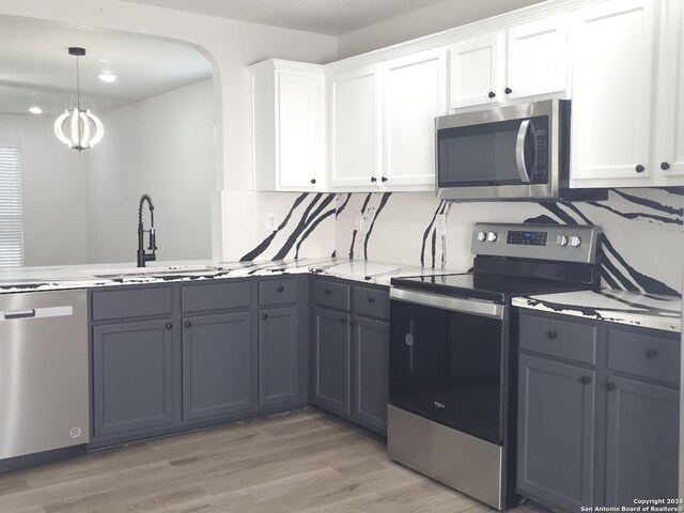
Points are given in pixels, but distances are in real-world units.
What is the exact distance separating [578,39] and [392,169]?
131 centimetres

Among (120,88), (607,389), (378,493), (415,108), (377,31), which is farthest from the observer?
(120,88)

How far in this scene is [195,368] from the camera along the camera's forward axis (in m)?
3.72

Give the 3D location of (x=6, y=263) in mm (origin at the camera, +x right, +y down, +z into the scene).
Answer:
(-4418, 92, 9289)

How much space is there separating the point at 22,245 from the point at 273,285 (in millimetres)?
6612

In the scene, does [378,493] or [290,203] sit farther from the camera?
[290,203]

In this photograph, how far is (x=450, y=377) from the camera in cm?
301

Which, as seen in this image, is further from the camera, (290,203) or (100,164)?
(100,164)

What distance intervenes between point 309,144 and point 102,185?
5717mm

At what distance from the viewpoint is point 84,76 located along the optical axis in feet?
22.0

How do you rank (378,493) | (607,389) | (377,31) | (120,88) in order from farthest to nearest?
(120,88)
(377,31)
(378,493)
(607,389)

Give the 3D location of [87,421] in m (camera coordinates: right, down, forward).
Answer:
(-1.23, 0.80, 3.40)

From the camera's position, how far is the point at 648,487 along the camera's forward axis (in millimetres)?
2359

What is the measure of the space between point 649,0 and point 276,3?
6.83 ft

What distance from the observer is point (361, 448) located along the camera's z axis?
3.57m

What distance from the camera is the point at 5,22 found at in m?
4.57

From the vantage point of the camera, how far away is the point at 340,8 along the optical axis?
13.2 feet

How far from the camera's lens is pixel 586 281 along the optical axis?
3.04 metres

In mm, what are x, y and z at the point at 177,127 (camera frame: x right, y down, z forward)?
(-1705, -1338, 7320)

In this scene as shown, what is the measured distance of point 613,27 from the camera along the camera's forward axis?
8.82 ft

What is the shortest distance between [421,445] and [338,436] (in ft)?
2.25

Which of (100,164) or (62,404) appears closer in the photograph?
(62,404)

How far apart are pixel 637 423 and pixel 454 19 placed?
7.82ft
